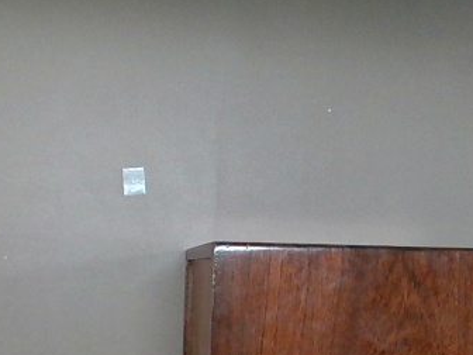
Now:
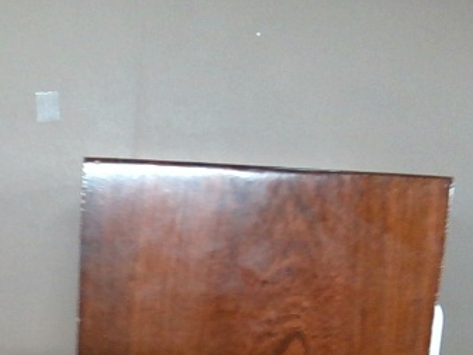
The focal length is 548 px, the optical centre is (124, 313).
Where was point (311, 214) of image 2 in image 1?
[424, 288]
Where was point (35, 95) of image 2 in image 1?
[122, 171]
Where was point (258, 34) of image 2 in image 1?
[329, 110]
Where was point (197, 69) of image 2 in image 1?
[274, 143]
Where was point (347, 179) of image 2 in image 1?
[456, 255]
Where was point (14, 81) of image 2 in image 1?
[103, 157]
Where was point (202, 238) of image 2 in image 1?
[324, 313]
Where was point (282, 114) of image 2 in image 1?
[354, 183]
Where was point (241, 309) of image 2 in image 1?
out of view
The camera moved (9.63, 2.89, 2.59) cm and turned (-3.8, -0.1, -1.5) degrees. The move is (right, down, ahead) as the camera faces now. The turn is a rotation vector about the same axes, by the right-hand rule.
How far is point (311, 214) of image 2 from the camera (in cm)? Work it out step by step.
Same point in image 1: (424, 288)
Lens distortion: small
With the camera's turn undone = (424, 288) rotated by (3.8, 0.1, 1.5) degrees = (428, 259)
Disparity in x = 428 - 311 = 117 px
Pixels from centre = 428 - 124 = 304 px
Depth = (focal length * move right - pixels from centre * move ahead) / disparity = (548 * 9.63 - 304 * 2.59) / 117 = (5277.24 - 787.36) / 117 = 4489.88 / 117 = 38.4 cm
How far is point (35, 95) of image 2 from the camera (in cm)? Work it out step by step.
Same point in image 1: (122, 171)
Lens distortion: small
With the camera's turn undone = (122, 171) rotated by (3.8, 0.1, 1.5) degrees = (127, 131)
Disparity in x = 127 - 35 = 92 px
Pixels from centre = 127 - 124 = 3 px
Depth = (focal length * move right - pixels from centre * move ahead) / disparity = (548 * 9.63 - 3 * 2.59) / 92 = (5277.24 - 7.77) / 92 = 5269.47 / 92 = 57.3 cm
